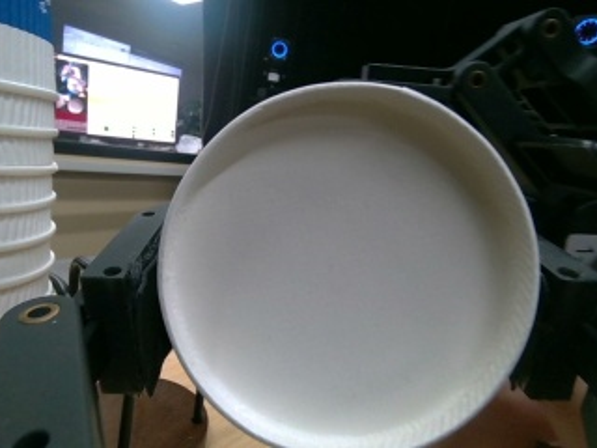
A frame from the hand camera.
Operator: Compute the norm of the vector from pixel <441, 118> to pixel <118, 81>. In feet, please. Number only.
Robot: 6.9
Operator: Find the distance between pixel <118, 81> and the camera. In feet, please. Number only.
Robot: 6.1
Operator: Report the depth value at pixel <68, 193>. In feet, please. Number only.
Robot: 4.9
